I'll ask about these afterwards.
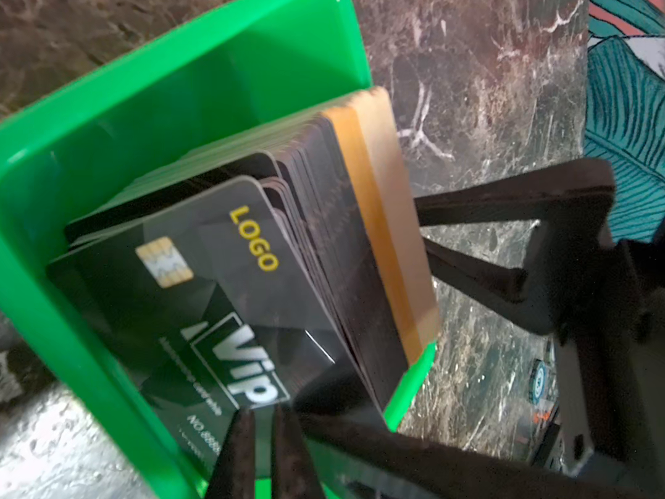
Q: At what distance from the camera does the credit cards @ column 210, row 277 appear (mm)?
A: 87
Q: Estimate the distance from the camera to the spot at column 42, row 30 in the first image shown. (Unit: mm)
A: 79
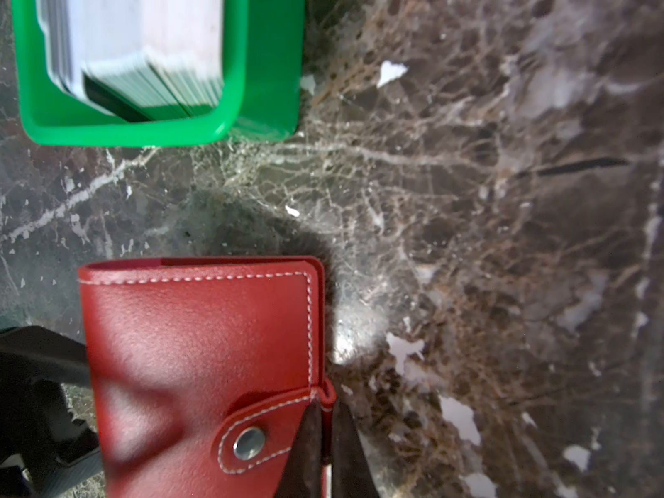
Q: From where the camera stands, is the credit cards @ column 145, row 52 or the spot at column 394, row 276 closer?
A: credit cards @ column 145, row 52
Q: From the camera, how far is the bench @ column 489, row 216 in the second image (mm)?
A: 78
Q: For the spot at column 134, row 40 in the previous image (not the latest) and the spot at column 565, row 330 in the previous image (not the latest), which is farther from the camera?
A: spot at column 565, row 330 in the previous image (not the latest)
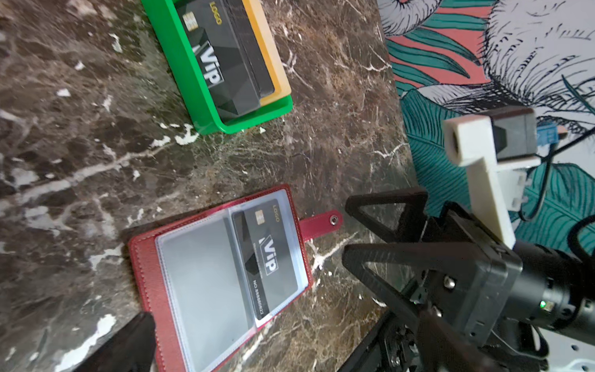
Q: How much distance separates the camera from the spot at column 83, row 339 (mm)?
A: 145
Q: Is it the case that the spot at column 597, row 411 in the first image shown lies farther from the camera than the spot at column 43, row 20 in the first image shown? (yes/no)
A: yes
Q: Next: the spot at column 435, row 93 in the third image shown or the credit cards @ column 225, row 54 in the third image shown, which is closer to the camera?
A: credit cards @ column 225, row 54 in the third image shown
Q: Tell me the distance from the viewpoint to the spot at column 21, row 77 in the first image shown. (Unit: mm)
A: 78
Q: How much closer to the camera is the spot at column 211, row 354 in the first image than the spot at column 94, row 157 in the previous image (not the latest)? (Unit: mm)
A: 49
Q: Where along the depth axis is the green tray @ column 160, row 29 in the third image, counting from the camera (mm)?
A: 188
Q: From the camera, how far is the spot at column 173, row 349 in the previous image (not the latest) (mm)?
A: 83
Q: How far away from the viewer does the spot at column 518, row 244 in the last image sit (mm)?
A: 211
